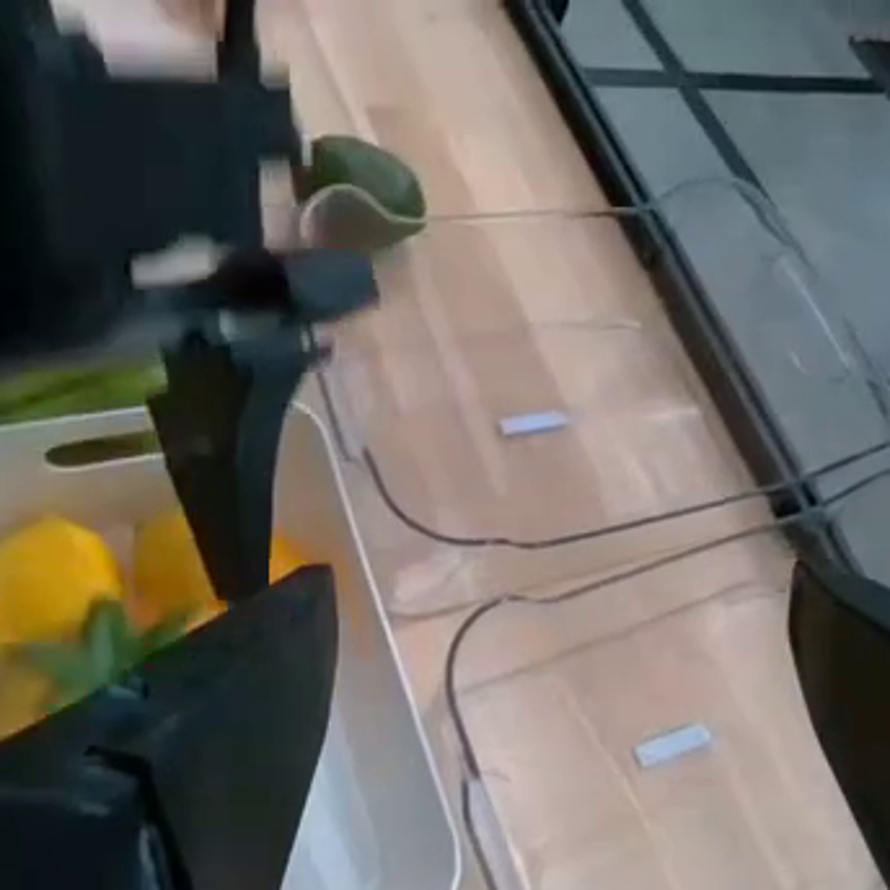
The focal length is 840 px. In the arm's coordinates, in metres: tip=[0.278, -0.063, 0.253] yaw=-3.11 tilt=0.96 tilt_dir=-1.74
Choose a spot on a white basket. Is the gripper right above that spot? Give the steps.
White basket: at (376, 855)
Going straight down, the gripper lands at: (321, 872)
Error right in the picture ~ 0.019 m
Error up in the picture ~ 0.007 m
Picture right, in the arm's axes = (cos(yaw), sin(yaw)) = (cos(-3.11), sin(-3.11)) = (-1.000, -0.032)
Picture up, in the arm's axes = (-sin(yaw), cos(yaw)) = (0.032, -1.000)
Move = error right * picture right + error up * picture up = 0.019 * (-1.000, -0.032) + 0.007 * (0.032, -1.000) = (-0.019, -0.008) m
Target = tip + move = (0.278, -0.063) + (-0.019, -0.008) = (0.259, -0.071) m
Length of the move = sqrt((-0.019)**2 + (-0.008)**2) = 0.021 m
Lined up (within 0.02 m)? 0.021 >= 0.02, so no
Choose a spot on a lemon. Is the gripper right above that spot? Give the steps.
Lemon: at (47, 567)
Going straight down, the gripper lands at: (321, 872)
Error right in the picture ~ -0.111 m
Error up in the picture ~ 0.088 m
Picture right, in the arm's axes = (cos(yaw), sin(yaw)) = (cos(-3.11), sin(-3.11)) = (-1.000, -0.032)
Picture up, in the arm's axes = (-sin(yaw), cos(yaw)) = (0.032, -1.000)
Move = error right * picture right + error up * picture up = -0.111 * (-1.000, -0.032) + 0.088 * (0.032, -1.000) = (0.114, -0.084) m
Target = tip + move = (0.278, -0.063) + (0.114, -0.084) = (0.392, -0.147) m
Length of the move = sqrt(0.114**2 + (-0.084)**2) = 0.142 m
Lined up (within 0.02 m)? 0.142 >= 0.02, so no
